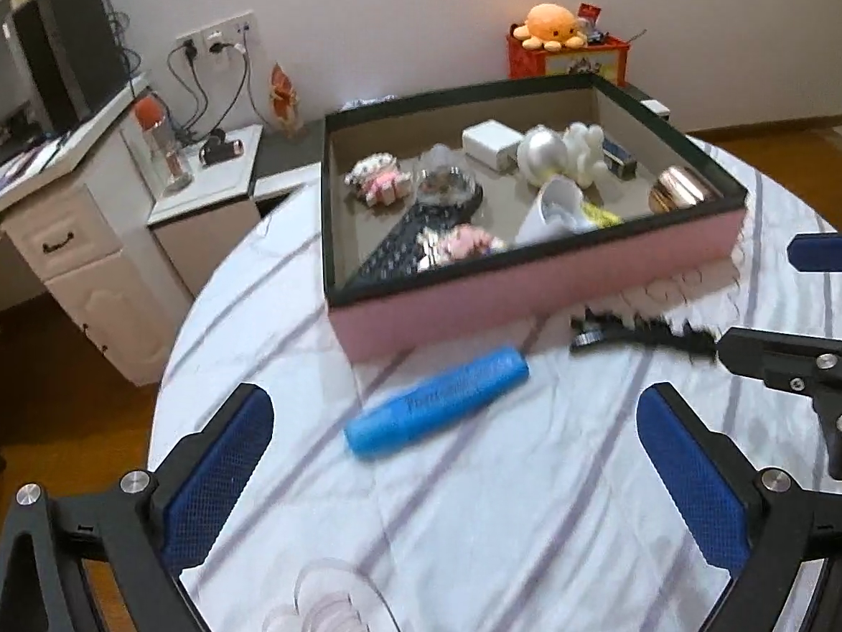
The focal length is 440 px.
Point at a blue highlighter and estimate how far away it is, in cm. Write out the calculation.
Position in the image: (437, 402)
Edges: (425, 380), (448, 427)
Size in the image = sqrt((448 - 425)^2 + (427 - 380)^2) = 52 px
Real size: about 2.7 cm
Depth = focal length * real size / size in the image = 440 * 2.7 / 52 = 22.8 cm
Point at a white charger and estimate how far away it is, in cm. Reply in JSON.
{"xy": [489, 141], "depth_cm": 38.1}
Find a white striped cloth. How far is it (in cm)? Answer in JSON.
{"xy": [534, 542], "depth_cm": 16.9}
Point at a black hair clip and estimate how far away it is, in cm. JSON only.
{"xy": [642, 335], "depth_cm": 24.2}
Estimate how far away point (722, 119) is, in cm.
170.5
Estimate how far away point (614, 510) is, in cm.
17.5
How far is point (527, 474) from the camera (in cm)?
19.6
